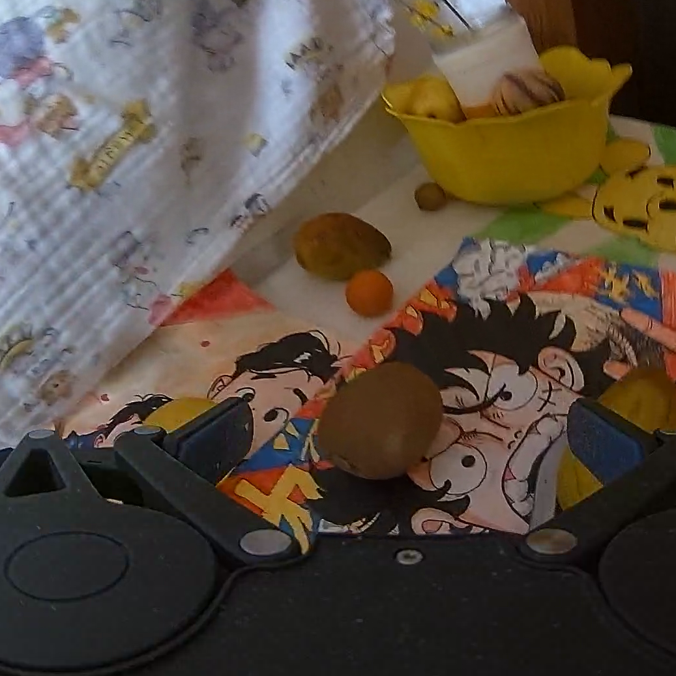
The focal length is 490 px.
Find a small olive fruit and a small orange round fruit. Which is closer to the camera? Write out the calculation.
Small olive fruit: pixel (428, 195), depth ≈ 43.4 cm
Small orange round fruit: pixel (368, 293), depth ≈ 33.4 cm
Comparison: 33.4 < 43.4
Closer to the camera: small orange round fruit
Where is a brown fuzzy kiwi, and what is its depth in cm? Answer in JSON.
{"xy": [381, 420], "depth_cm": 21.7}
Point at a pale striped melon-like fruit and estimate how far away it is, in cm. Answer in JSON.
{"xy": [527, 90], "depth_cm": 31.3}
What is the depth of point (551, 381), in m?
0.258
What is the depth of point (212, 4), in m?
0.294
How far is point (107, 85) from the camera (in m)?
0.242
